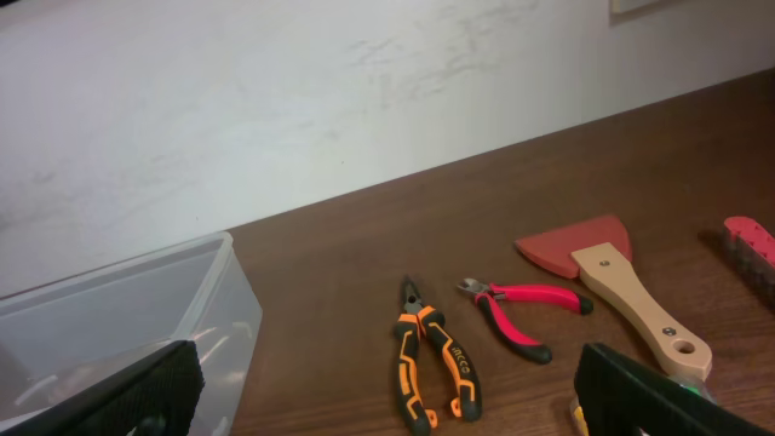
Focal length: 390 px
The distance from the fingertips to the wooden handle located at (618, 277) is 268 mm.
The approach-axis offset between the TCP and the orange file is 176 mm.
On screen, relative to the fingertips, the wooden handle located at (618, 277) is higher.
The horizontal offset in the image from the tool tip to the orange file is 265 mm to the right.
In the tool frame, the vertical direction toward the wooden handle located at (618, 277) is down.
